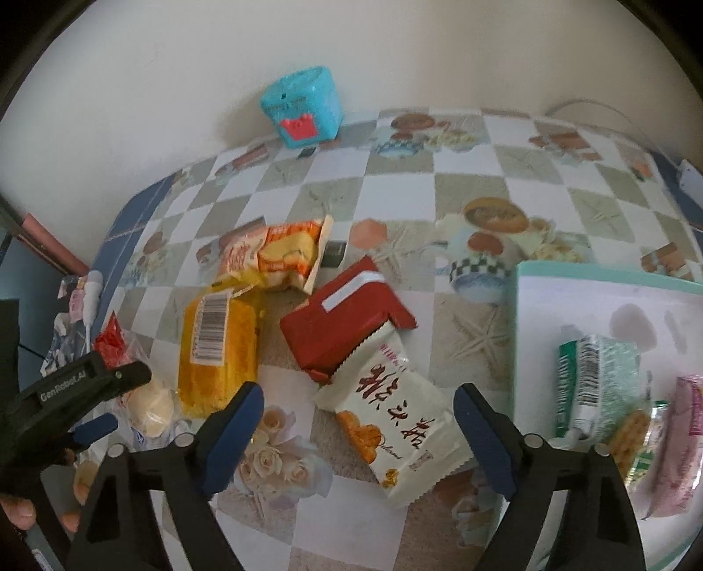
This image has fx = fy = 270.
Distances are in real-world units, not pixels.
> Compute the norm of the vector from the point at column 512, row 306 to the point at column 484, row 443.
I'd say 3.5 inches.
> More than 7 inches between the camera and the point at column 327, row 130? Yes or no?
Yes.
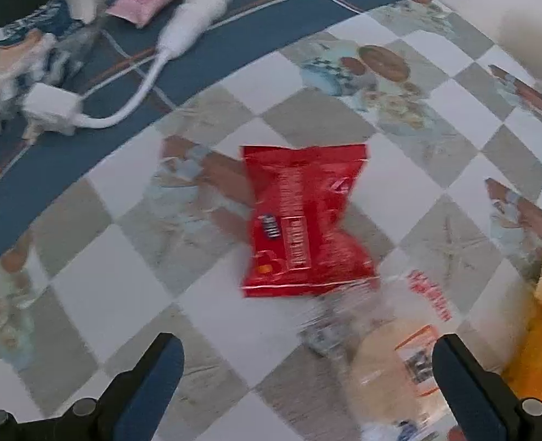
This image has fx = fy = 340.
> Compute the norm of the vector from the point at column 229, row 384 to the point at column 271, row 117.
I'd say 7.0 inches.
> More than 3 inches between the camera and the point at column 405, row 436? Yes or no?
Yes.
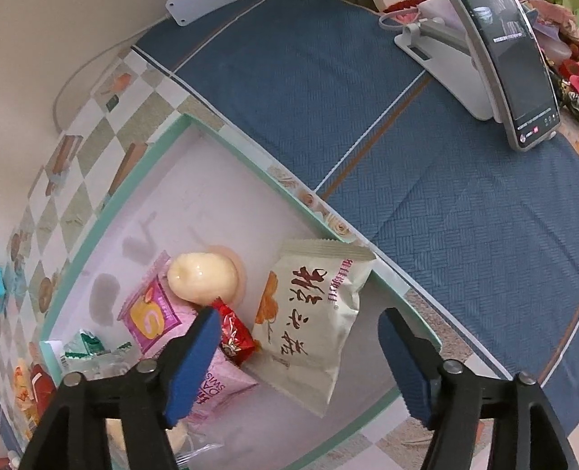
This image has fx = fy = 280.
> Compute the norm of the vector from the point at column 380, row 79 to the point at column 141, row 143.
I'd say 8.8 inches.
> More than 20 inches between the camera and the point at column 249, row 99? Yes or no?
No.
